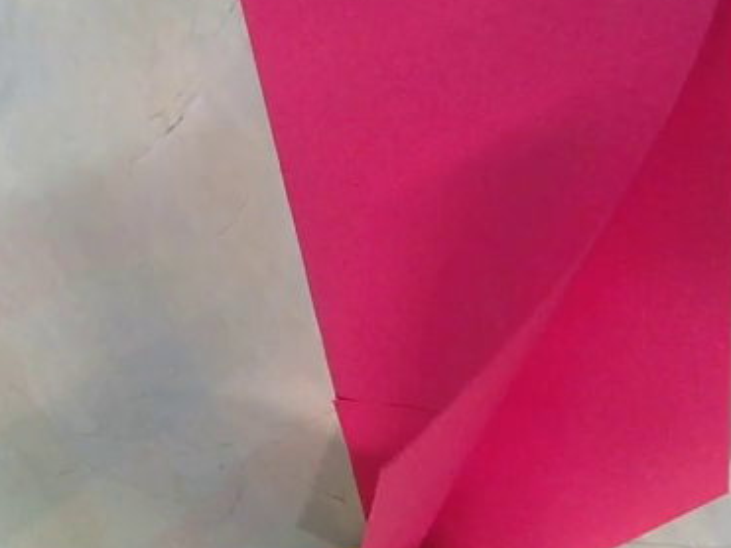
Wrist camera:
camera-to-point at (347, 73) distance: 152 mm
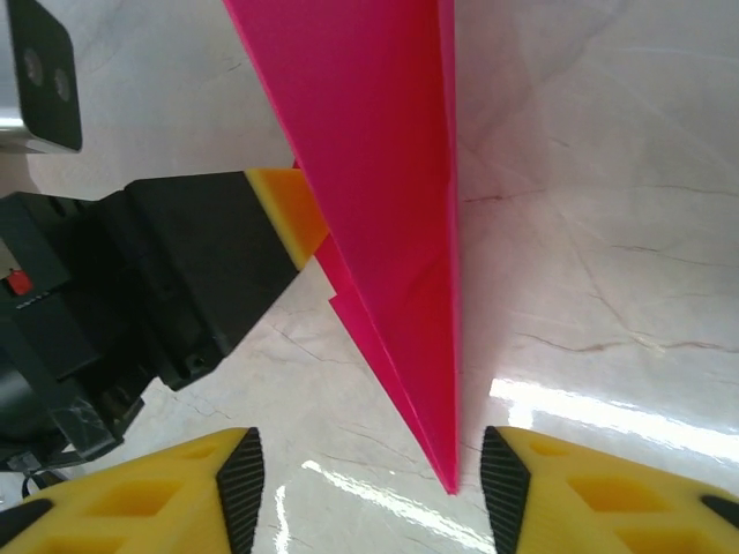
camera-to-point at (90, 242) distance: 131 mm
